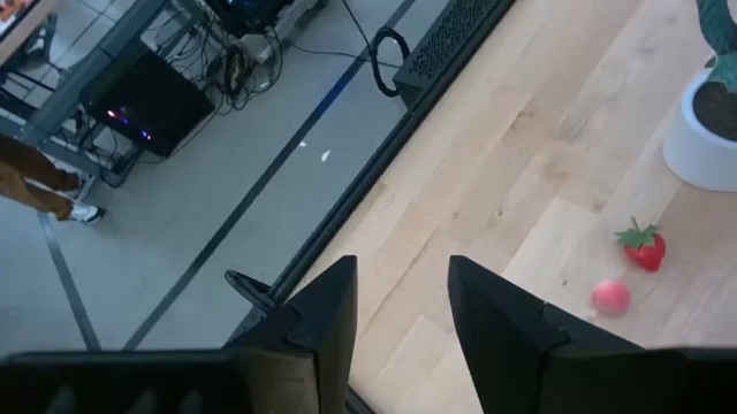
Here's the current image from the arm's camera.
Prompt: Measure how far the red ball sits above or below the gripper's centerline in the wrist view. Use inches.
Response: 5.2 in down

Prompt: Where is the small red strawberry left-right relative to the gripper fingers, and how far, in inches?
Response: 9.4 in to the right

Prompt: In the photo, does the white pot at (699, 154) appear to the left of the hand? Answer yes or no.
Response: no

